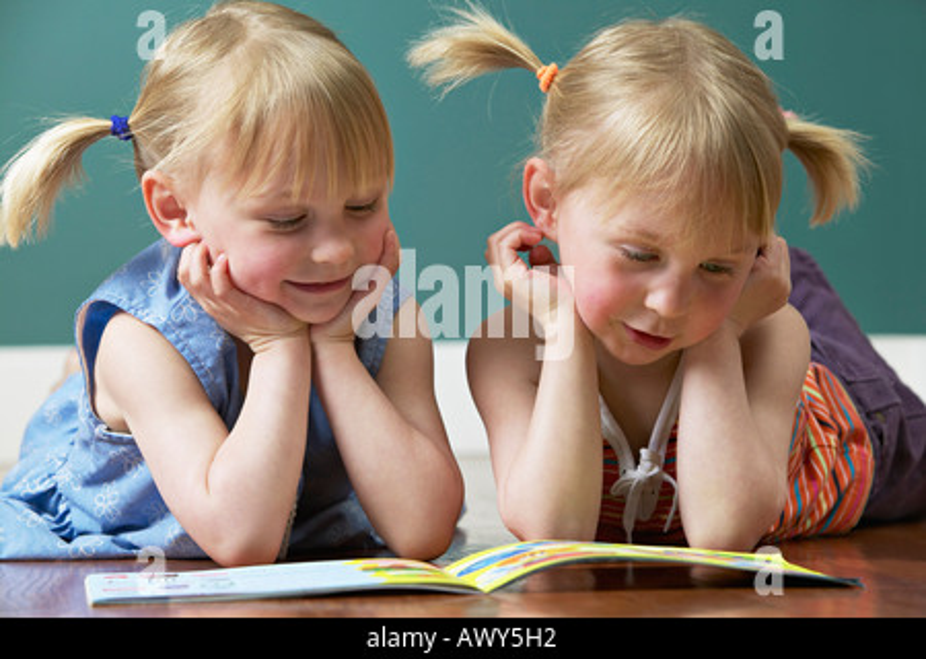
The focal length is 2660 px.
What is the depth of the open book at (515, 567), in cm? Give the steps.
Edge pixels: (87, 577), (793, 562)
Real span ≈ 34.3 cm
Apparent span = √((793 - 87)² + (577 - 562)²) = 706 px
Distance = focal length × real span / apparent span = 2660 × 34.3 / 706 = 129.2 cm
